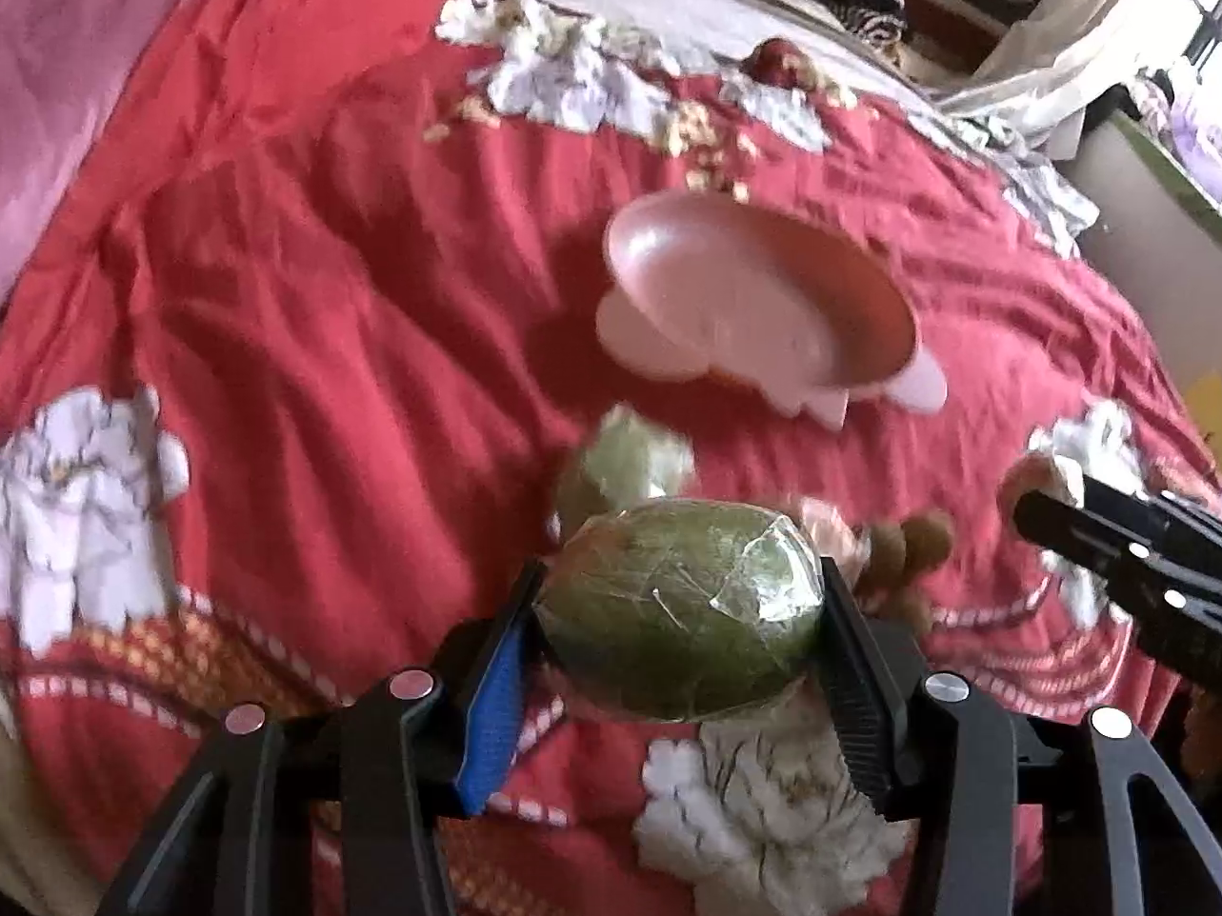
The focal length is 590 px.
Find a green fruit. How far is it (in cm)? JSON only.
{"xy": [678, 608], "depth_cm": 9.1}
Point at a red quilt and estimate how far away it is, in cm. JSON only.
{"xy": [271, 420], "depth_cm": 15.2}
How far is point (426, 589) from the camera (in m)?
0.15
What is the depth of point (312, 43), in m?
0.25
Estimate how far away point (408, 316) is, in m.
0.21
